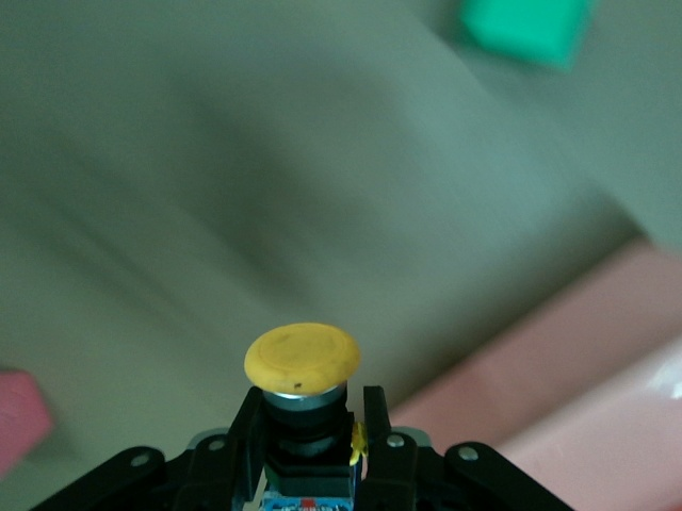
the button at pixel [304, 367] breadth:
0.039 meters.
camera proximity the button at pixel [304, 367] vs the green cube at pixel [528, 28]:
The button.
